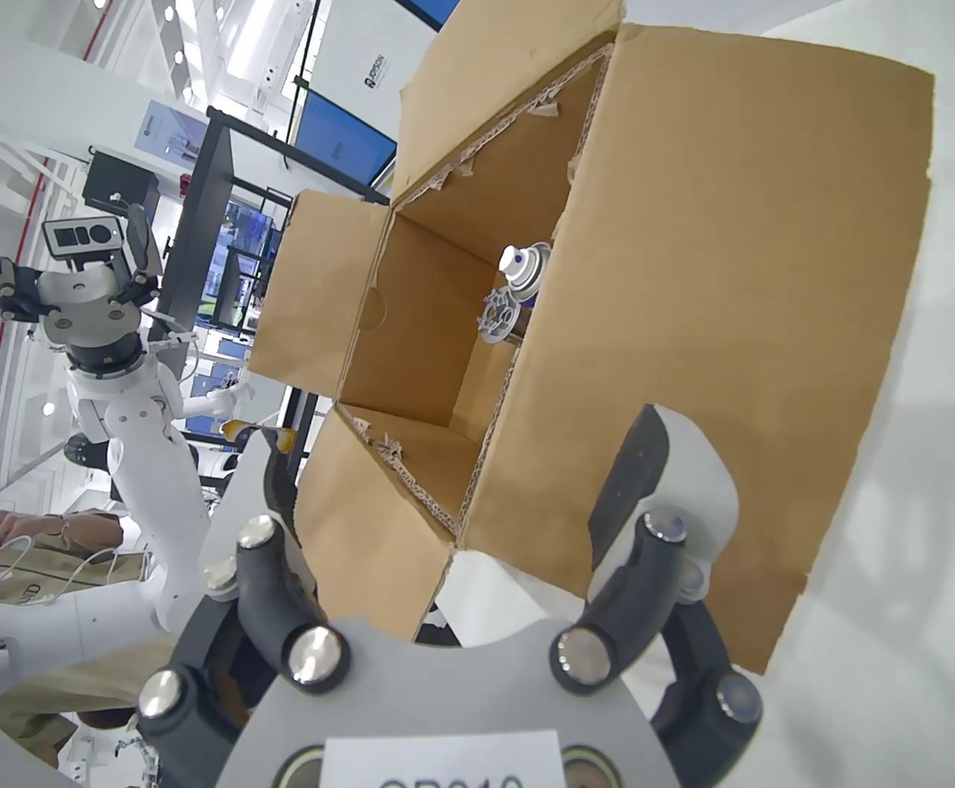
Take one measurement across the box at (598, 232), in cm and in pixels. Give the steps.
Real span: about 23.8 cm
Opposite edges: (527, 573), (642, 26)
Apparent span = sqrt((642 - 527)^2 + (573 - 26)^2) = 559 px
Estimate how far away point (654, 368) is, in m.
0.140
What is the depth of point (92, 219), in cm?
32.2
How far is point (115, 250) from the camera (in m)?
0.336
